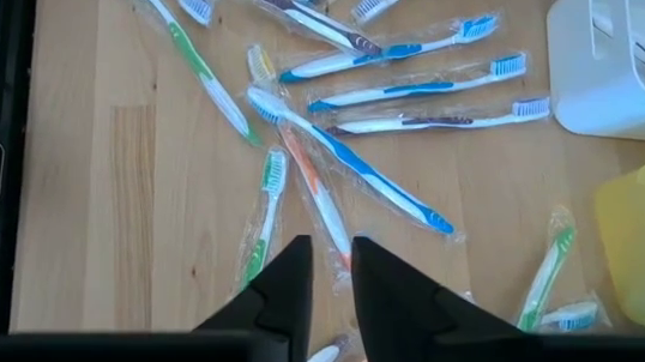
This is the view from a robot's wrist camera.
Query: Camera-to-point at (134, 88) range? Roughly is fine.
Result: 29 cm
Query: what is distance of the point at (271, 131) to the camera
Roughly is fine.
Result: 29 cm
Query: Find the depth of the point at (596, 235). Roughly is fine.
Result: 32 cm
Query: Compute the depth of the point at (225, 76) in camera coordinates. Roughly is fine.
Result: 30 cm
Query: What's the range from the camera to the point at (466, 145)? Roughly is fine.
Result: 32 cm
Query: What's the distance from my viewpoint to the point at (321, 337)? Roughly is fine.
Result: 28 cm
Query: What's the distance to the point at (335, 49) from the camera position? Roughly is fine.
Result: 31 cm
